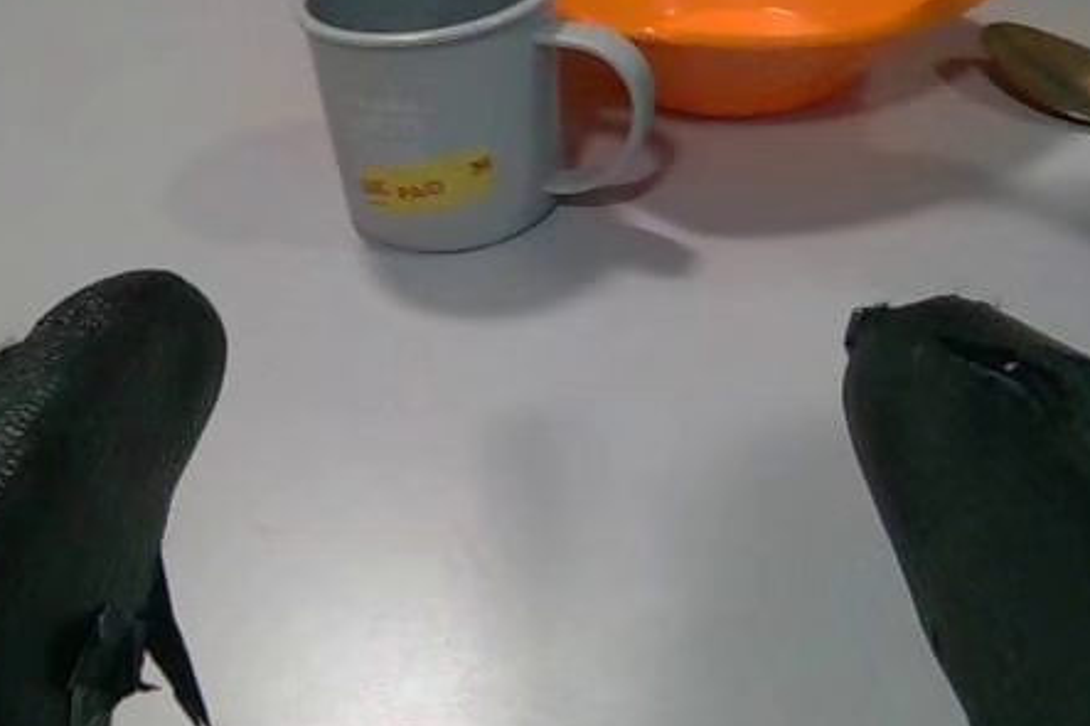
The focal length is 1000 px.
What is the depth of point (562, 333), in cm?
29.0
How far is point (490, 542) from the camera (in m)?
0.24
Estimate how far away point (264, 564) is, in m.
0.24
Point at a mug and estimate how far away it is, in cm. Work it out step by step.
Pixel: (434, 35)
Edge pixels: (329, 125), (631, 45)
Apparent span = √((631 - 329)² + (125 - 45)²) = 312 px
Physical span ≈ 9.2 cm
Distance = focal length × physical span / apparent span = 1000 × 9.2 / 312 = 29.5 cm
